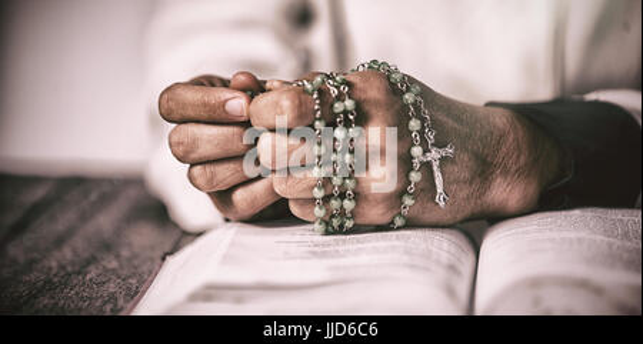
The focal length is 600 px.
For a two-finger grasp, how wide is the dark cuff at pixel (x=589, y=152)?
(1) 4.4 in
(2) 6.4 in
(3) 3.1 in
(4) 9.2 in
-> 3
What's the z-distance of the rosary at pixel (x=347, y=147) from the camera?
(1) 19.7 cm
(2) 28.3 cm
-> 2
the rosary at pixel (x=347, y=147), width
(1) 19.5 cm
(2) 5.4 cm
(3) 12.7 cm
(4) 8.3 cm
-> 4
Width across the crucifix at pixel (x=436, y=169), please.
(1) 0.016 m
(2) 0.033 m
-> 1
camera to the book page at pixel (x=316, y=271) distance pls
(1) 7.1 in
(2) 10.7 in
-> 2
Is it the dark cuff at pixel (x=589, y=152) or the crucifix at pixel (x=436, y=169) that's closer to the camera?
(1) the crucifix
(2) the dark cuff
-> 1
